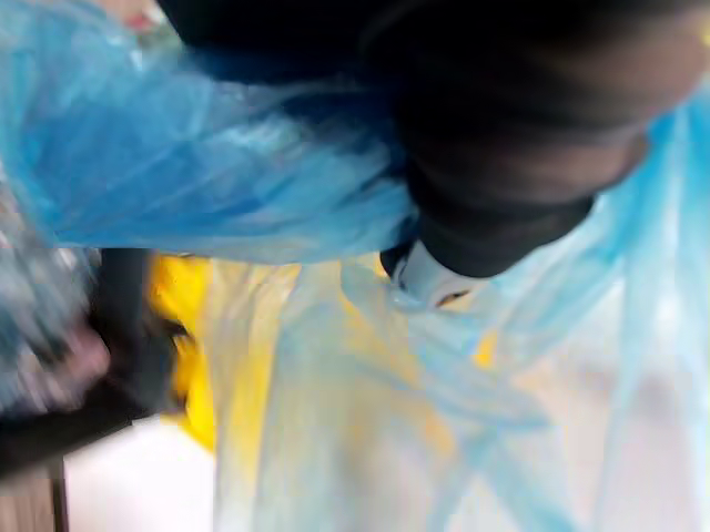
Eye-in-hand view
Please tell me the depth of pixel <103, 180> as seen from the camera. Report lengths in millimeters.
about 90mm
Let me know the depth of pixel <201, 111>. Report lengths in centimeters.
about 8.0cm
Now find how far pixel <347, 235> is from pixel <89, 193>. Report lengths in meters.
about 0.073m
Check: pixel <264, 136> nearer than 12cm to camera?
yes
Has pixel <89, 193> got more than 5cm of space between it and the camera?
yes
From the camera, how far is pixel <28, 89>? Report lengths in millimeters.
about 87mm
